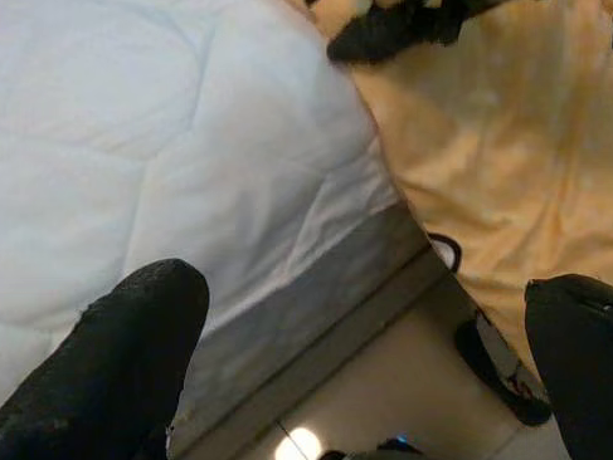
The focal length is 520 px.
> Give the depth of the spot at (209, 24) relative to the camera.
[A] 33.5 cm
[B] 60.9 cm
[A] 33.5 cm
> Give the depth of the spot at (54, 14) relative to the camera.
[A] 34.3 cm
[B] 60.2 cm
[A] 34.3 cm
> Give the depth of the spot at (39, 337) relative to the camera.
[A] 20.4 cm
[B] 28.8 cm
[B] 28.8 cm
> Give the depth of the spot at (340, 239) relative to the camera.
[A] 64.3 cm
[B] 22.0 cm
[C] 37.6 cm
[C] 37.6 cm
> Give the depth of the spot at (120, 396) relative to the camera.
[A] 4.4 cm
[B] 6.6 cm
[B] 6.6 cm
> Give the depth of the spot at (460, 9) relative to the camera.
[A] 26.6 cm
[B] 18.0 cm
[A] 26.6 cm
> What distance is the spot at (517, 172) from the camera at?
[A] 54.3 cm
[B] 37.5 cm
[B] 37.5 cm
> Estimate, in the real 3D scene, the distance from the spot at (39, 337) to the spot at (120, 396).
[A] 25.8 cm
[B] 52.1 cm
[A] 25.8 cm
